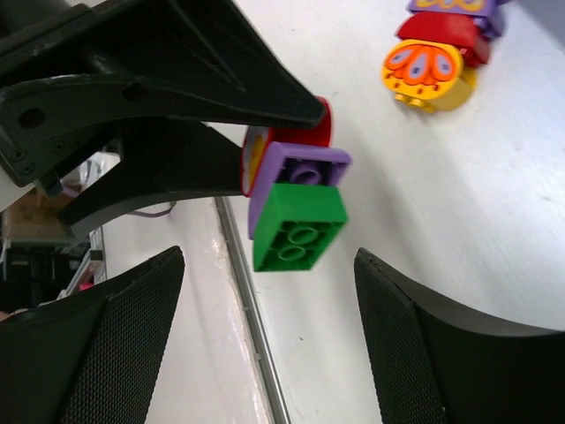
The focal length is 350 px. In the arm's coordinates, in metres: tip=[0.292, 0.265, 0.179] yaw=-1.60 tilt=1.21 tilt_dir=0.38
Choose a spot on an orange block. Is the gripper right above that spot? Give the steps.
Orange block: pixel (422, 69)
Where the gripper would land: (301, 256)
Error right in the image ≈ 0.016 m
Error up in the image ≈ 0.135 m
Image right, in the arm's axes = (cos(yaw), sin(yaw)) = (cos(-1.60), sin(-1.60)) = (-0.029, -1.000)
Image up, in the arm's axes = (-sin(yaw), cos(yaw)) = (1.000, -0.029)
Move = error right × image right + error up × image up = 0.016 × (-0.029, -1.000) + 0.135 × (1.000, -0.029) = (0.135, -0.020) m
Target = tip + move = (0.292, 0.265) + (0.135, -0.020) = (0.427, 0.245) m
Distance to move = √(0.135² + (-0.020)²) = 0.136 m
Lined up (within 0.02 m)? 0.136 ≥ 0.02, so no
